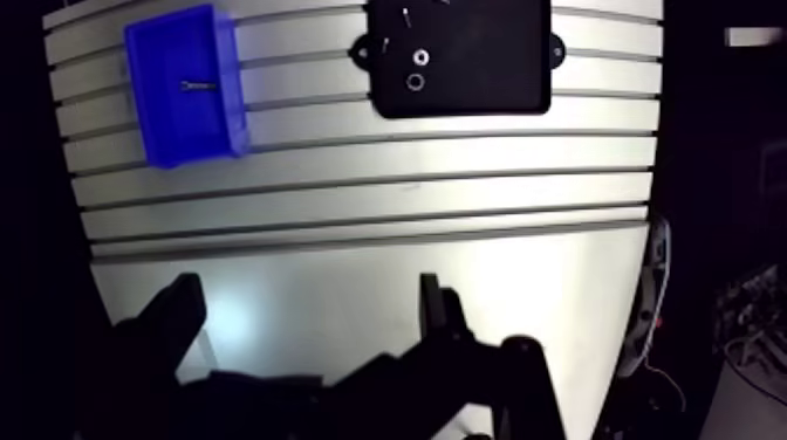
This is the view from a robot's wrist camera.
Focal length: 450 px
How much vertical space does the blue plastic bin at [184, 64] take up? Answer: 7.9 cm
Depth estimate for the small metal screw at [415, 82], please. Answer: 47.1 cm
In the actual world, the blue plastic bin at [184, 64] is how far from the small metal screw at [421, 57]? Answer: 26.9 cm
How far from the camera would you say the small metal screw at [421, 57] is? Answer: 46.2 cm
